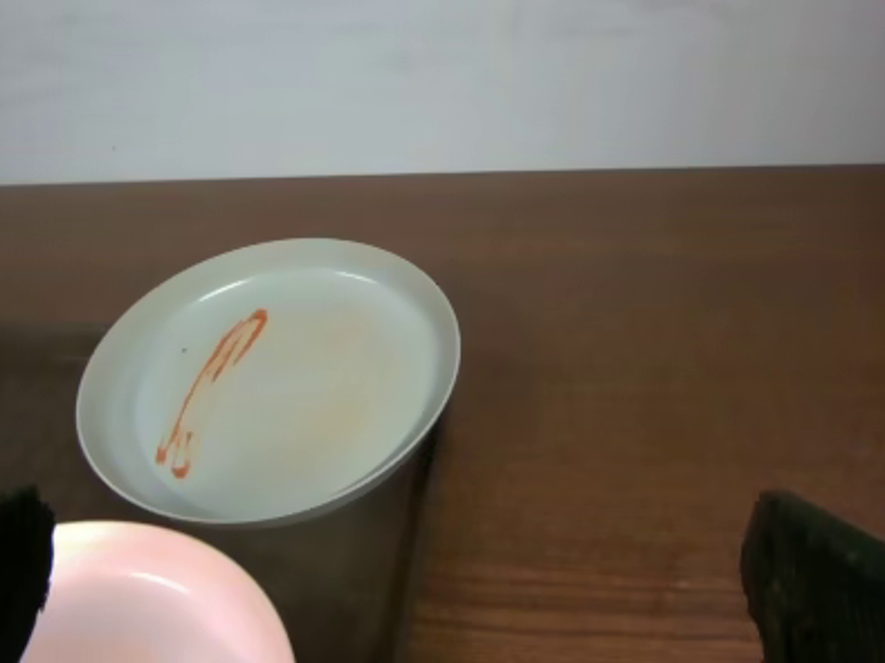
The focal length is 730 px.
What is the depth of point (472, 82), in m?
0.58
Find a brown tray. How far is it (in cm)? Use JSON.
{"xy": [326, 562], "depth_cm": 28.9}
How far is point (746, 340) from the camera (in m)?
0.39
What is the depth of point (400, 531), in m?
0.30
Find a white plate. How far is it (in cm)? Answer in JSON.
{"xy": [297, 335], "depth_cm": 40.9}
